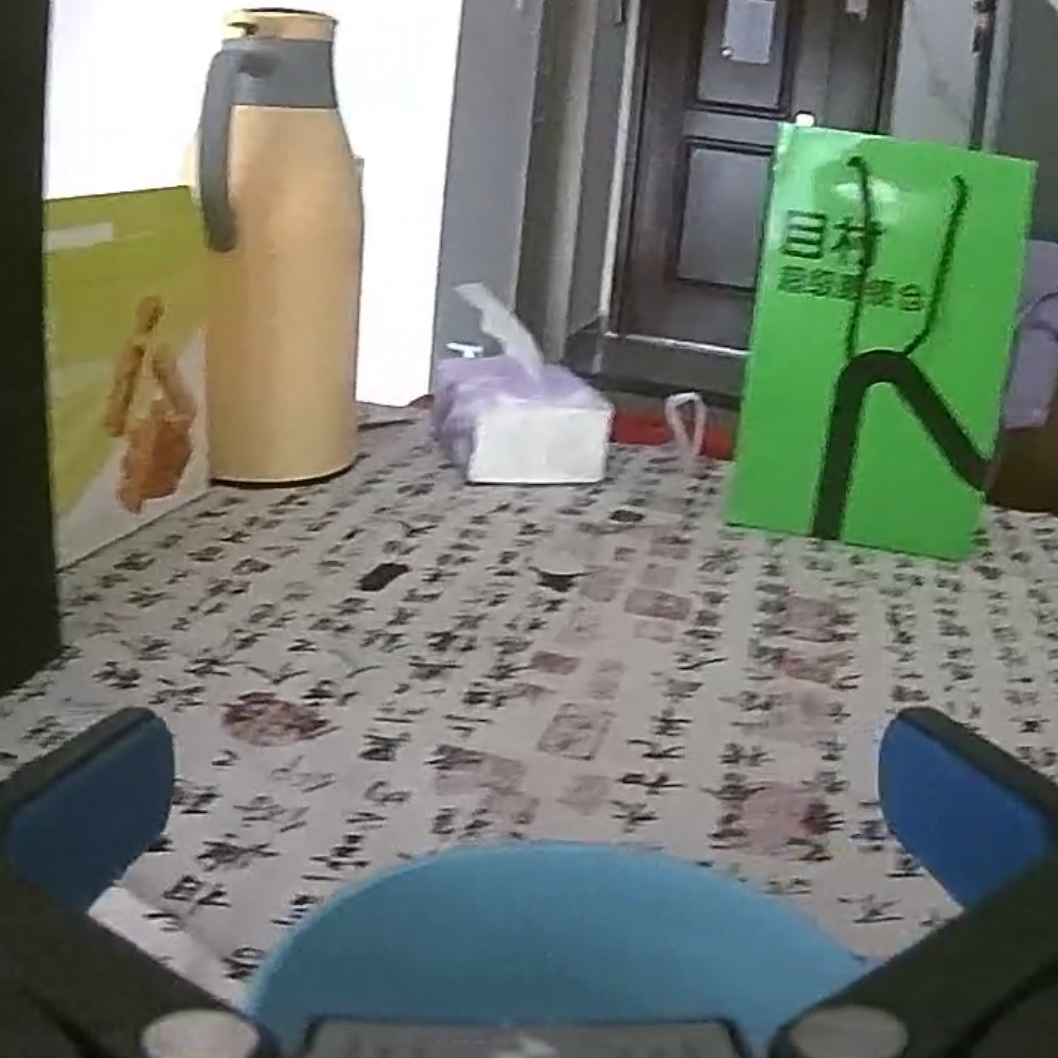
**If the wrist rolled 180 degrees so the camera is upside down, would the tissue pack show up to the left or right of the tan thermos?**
Left.

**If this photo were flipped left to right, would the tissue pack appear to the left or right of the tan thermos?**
Left.

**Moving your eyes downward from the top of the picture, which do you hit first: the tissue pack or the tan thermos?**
The tan thermos.

